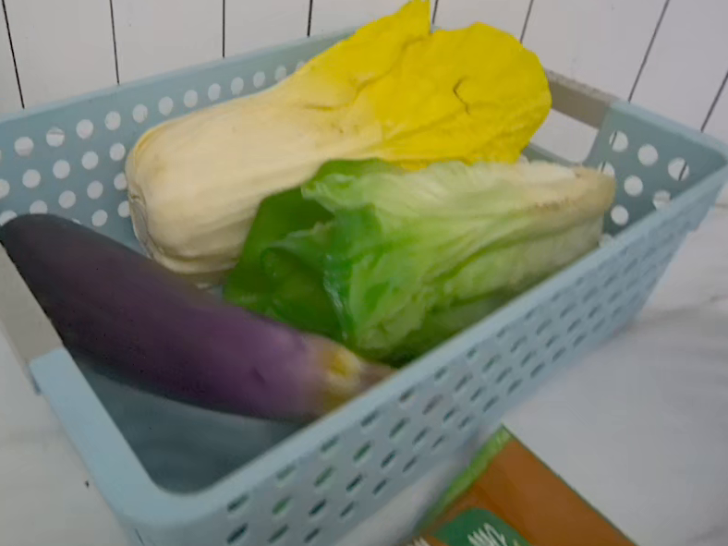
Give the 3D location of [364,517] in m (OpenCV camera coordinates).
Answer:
(-0.002, 0.079, 0.219)

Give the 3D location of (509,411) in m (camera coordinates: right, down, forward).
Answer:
(0.056, 0.053, 0.271)

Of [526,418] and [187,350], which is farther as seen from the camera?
[526,418]

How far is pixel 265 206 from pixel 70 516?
13.6 cm

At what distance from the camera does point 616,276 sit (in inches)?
10.26

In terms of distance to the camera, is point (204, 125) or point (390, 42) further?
point (390, 42)

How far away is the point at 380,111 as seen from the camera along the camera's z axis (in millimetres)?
295

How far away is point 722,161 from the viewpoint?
11.70 inches

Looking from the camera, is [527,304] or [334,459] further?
[527,304]

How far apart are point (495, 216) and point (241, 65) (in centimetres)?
16.8

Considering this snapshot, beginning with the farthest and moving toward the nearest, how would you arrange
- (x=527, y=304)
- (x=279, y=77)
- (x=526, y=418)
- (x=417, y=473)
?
(x=279, y=77) → (x=526, y=418) → (x=417, y=473) → (x=527, y=304)

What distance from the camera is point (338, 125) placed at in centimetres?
28.8

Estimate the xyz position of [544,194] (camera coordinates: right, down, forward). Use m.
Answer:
(0.063, -0.027, 0.246)

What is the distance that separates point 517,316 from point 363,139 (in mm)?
121

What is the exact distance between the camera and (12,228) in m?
0.244

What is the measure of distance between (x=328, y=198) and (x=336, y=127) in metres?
0.083

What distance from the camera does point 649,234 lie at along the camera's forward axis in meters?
0.246

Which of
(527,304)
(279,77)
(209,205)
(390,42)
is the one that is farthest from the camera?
(279,77)

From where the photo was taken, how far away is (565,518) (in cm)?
22.8

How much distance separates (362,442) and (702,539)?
0.488 ft

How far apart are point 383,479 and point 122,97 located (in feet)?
0.661

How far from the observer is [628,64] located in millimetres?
425

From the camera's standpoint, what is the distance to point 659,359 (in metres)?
0.318
